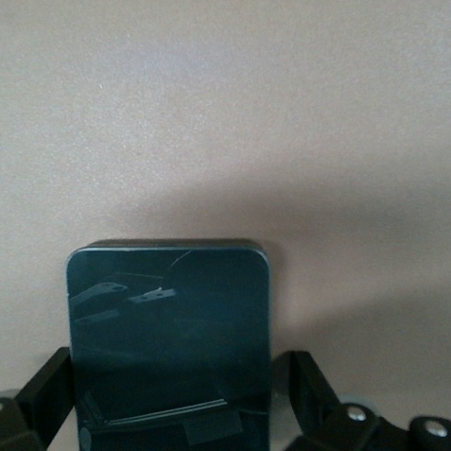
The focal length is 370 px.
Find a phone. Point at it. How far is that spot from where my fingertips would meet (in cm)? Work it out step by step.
Where the fingertips would meet: at (187, 358), depth ~ 16.4 cm
Phone: at (169, 316), depth ~ 13.1 cm
Forward = object depth - fingertip depth = 13.1 - 16.4 = -3.3 cm
Right of the fingertips ~ -0.4 cm
Down from the fingertips ~ -2.7 cm
Straight-line distance = sqrt(forward**2 + right**2 + down**2) = sqrt((-3.3)**2 + (-0.4)**2 + (-2.7)**2) = 4.3 cm
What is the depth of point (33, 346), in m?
0.152
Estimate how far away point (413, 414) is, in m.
0.143
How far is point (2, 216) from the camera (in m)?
0.147
